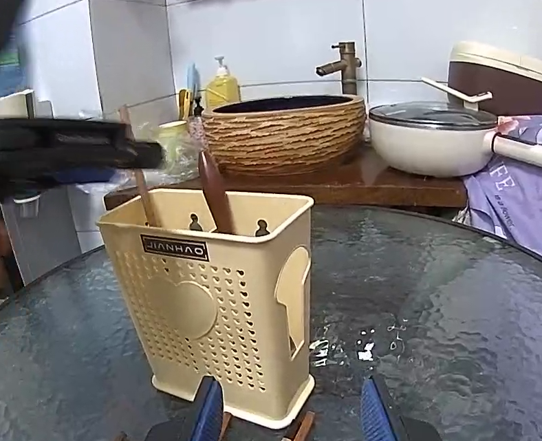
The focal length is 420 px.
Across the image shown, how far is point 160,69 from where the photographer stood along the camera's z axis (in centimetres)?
119.2

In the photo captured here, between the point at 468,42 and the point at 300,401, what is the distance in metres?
0.950

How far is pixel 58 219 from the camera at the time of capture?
0.994 metres

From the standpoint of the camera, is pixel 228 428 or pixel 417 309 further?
pixel 417 309

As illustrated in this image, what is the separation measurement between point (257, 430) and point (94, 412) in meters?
0.144

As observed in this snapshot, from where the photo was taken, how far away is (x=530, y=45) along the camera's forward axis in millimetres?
990

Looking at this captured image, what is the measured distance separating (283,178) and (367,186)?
0.582ft

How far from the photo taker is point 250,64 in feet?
3.971

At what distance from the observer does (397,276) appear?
1.561 feet

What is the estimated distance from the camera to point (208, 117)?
909mm

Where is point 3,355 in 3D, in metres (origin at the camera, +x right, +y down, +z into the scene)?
(-0.306, 0.141, 0.393)

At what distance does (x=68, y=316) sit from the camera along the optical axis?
18.21 inches

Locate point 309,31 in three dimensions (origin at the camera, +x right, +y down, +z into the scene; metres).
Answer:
(0.106, -0.551, 1.139)

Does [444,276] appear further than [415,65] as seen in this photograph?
No

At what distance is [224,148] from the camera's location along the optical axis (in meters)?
0.908

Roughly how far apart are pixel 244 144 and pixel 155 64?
0.502 metres

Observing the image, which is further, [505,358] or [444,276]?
[444,276]
